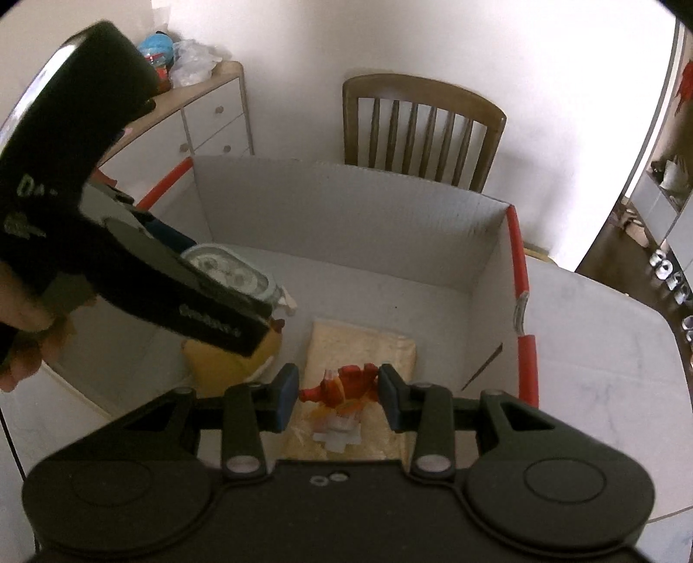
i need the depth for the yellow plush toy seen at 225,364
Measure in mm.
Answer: 201 mm.
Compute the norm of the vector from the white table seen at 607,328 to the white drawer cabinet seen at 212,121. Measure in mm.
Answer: 990 mm.
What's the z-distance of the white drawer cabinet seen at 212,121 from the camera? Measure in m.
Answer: 0.774 m.
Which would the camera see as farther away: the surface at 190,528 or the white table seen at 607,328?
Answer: The white table seen at 607,328.
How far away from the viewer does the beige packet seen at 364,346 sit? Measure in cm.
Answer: 23.0 cm.
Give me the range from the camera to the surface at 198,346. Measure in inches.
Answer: 7.9 in.
